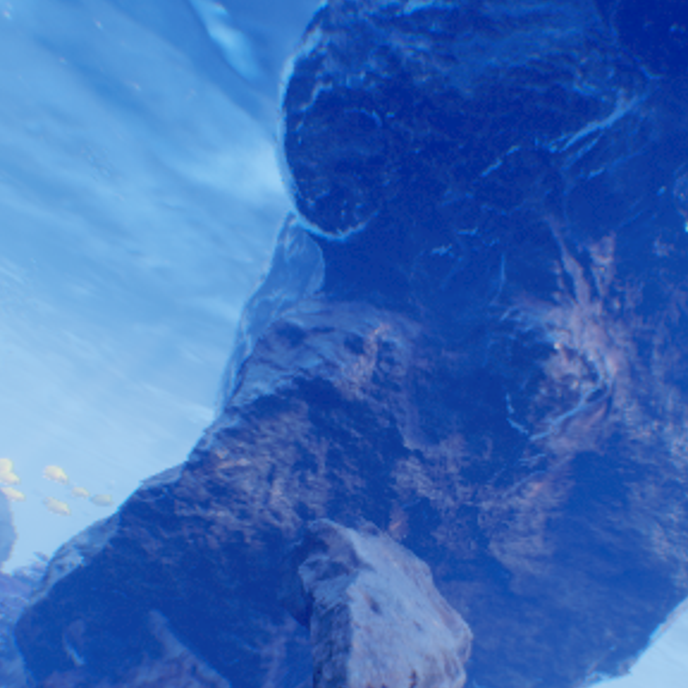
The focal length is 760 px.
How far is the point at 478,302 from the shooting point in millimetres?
8433

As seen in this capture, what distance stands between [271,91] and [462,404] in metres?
8.76

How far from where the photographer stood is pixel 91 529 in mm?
8112

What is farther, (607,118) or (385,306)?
(385,306)

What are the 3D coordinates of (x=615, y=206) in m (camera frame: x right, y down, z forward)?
(2.79, -1.33, 8.05)

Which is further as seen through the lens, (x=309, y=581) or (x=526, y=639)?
(x=526, y=639)

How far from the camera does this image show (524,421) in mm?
7725

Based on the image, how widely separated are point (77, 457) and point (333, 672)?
243ft

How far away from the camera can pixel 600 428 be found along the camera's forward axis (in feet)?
26.5

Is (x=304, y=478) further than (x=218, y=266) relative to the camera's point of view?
No

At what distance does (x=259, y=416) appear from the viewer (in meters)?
7.84

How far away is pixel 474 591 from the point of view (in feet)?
29.2

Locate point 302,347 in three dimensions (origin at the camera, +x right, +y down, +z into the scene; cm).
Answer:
(-41, 11, 819)

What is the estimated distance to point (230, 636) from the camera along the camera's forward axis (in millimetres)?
7812

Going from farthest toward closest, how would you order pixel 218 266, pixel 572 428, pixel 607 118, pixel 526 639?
pixel 218 266 > pixel 526 639 > pixel 572 428 > pixel 607 118

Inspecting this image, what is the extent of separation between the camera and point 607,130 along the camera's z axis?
24.4 ft

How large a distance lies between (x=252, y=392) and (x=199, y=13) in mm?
8504

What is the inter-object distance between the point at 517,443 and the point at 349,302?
2416 mm

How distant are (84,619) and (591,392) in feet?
19.4

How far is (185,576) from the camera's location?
7.79 metres

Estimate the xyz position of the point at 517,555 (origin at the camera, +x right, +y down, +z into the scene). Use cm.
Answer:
(205, 251, 859)

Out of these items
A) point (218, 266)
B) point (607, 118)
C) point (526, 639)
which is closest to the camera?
point (607, 118)

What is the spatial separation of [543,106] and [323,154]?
206 centimetres
